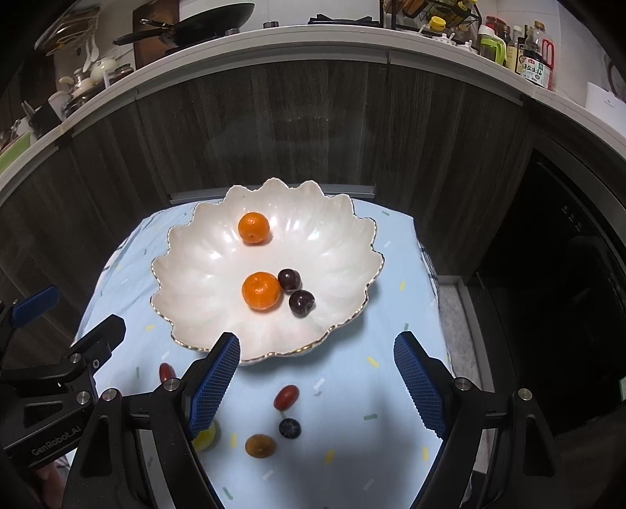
the dark purple grape at (301, 301) breadth: 1.1 inches
the scalloped white bowl at (320, 239)–the small mandarin at (253, 227) distance: 3.9 inches
more distant of the dark purple grape at (301, 301) / the scalloped white bowl: the scalloped white bowl
the small mandarin at (253, 227) observed depth: 13.3 inches
